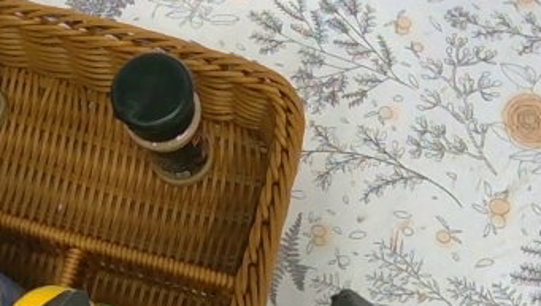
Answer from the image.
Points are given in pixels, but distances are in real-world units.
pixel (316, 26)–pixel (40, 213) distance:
9 inches.
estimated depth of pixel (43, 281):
16 inches.
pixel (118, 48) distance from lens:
16 inches.
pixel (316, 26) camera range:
19 inches.
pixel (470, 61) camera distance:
19 inches.
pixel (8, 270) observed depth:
16 inches.
